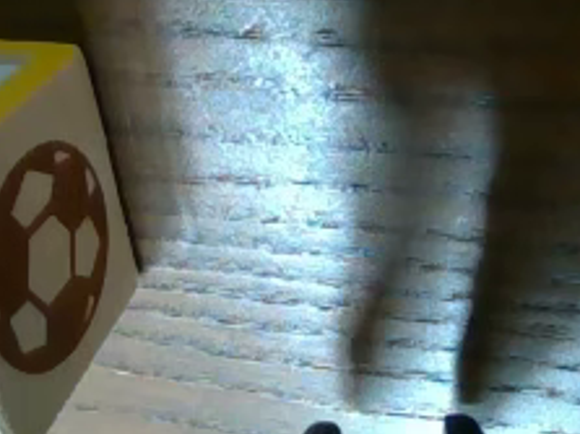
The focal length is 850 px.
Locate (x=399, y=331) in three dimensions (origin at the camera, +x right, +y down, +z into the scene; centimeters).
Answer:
(1.2, 1.3, 9.3)

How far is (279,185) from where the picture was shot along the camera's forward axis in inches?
3.42

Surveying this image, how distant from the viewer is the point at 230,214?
0.298 ft

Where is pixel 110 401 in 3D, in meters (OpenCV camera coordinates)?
(-0.023, 0.024, 0.115)

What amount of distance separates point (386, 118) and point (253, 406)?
0.149 feet

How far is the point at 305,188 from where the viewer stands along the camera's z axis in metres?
0.086

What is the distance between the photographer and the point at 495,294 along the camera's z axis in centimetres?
8.7

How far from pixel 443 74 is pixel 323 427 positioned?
0.040 m

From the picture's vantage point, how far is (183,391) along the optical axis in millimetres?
109

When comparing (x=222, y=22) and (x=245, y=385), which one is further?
(x=245, y=385)

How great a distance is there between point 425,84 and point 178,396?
2.19 inches

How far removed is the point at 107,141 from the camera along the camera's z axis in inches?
3.54

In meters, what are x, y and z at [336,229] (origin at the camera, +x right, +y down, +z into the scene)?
(0.005, 0.001, 0.088)

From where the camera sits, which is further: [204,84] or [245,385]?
[245,385]

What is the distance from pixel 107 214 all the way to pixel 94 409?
37 millimetres

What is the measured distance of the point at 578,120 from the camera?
0.073m

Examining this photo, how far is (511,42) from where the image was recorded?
7.1 cm

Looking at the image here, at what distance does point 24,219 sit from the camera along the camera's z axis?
77mm

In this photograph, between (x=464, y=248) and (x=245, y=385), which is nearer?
(x=464, y=248)

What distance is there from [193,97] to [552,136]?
0.035m
